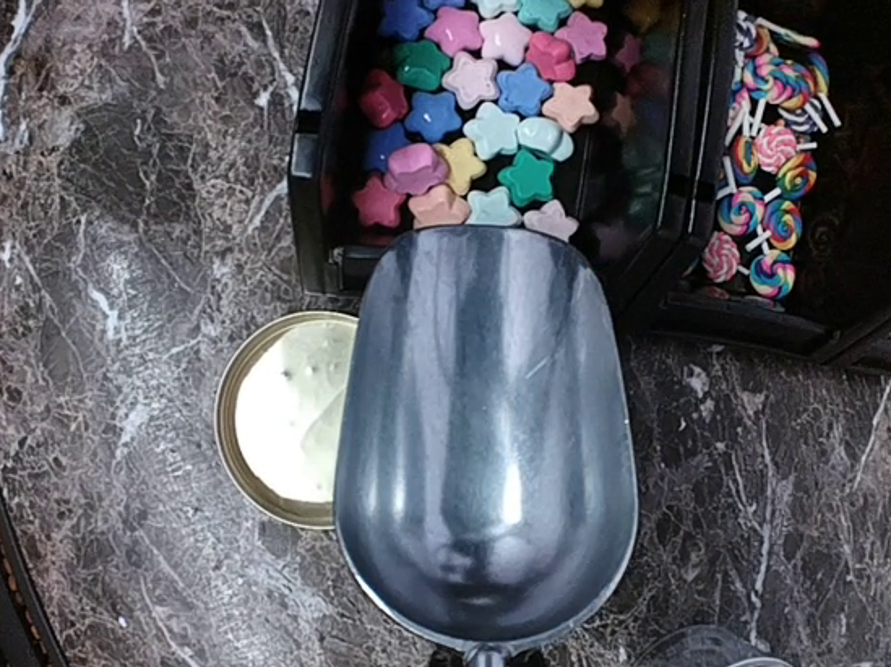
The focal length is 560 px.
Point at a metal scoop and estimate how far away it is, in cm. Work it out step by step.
Position in the image: (486, 438)
Edge pixels: (335, 503), (637, 503)
Apparent span = 637 - 335 = 302 px
Real span: about 6.1 cm
Distance = focal length * real span / apparent span = 560 * 6.1 / 302 = 11.3 cm
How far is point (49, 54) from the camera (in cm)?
18.9
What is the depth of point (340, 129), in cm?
16.3
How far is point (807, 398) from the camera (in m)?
0.27
